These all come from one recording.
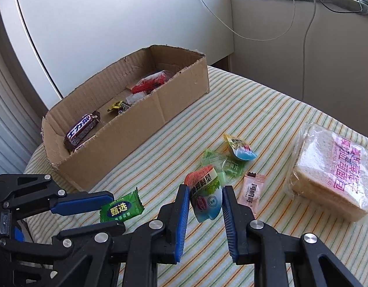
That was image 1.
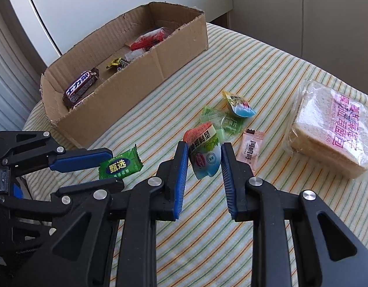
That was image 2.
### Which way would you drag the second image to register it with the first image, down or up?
down

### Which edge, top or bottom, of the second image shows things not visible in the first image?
bottom

